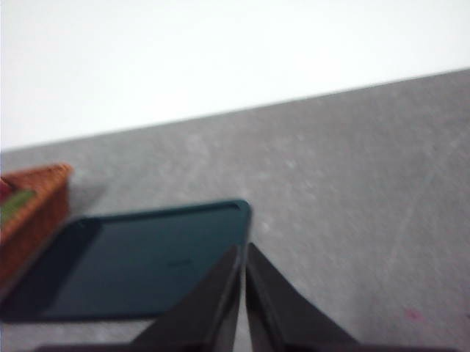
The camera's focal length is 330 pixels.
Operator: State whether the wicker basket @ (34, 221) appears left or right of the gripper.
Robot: Left for the wicker basket @ (34, 221).
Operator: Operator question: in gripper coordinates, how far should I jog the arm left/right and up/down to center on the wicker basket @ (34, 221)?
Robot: Shift 26.3 cm to the left and 13.7 cm down.
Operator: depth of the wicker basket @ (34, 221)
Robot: About 42.4 cm from the camera.
